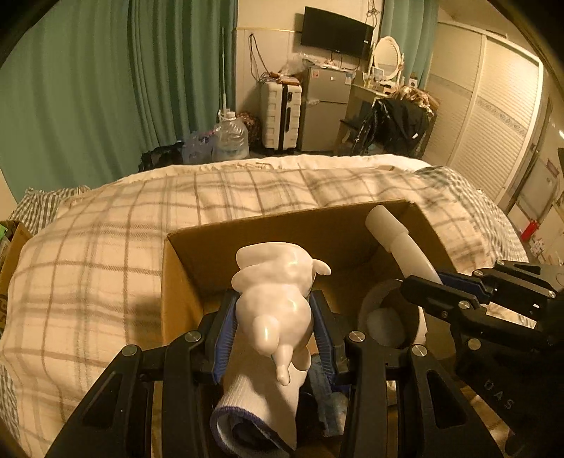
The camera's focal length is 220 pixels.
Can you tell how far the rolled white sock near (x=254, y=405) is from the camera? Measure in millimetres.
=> about 79 millimetres
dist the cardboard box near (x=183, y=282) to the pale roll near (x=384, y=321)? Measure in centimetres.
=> about 18.2 centimetres
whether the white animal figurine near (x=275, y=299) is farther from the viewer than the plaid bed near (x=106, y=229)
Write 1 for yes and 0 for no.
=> 0
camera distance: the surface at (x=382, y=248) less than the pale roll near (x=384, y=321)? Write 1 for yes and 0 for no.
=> 0
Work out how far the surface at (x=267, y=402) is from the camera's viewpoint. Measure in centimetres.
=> about 8.5 centimetres
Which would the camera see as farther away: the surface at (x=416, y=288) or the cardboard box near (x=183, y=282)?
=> the cardboard box near (x=183, y=282)
